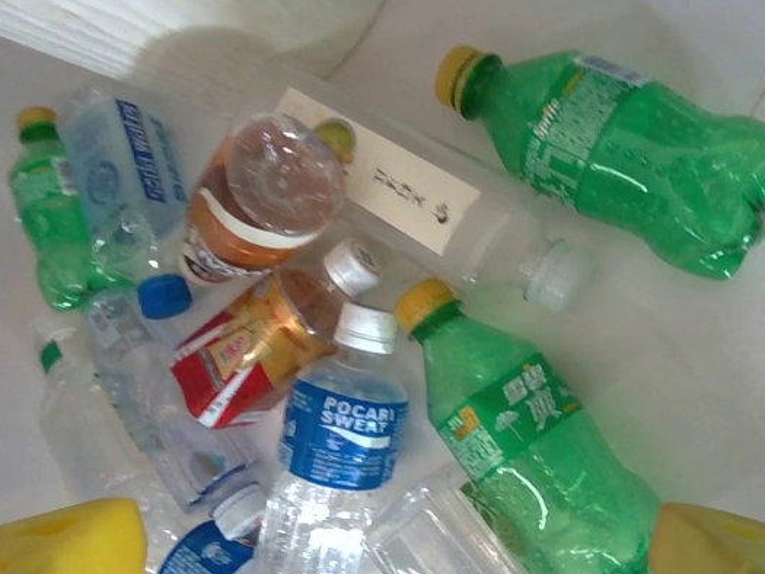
Prompt: Is the green bottle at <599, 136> or the blue cap at <165, 296> located closer to the gripper's fingertips?
Response: The green bottle.

Prompt: To get to the green bottle, does the blue label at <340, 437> need to travel up or down in the frame?
Response: Up.

Prompt: Which way must the blue cap at <165, 296> move to reach the blue label, left or right?
Response: Right.

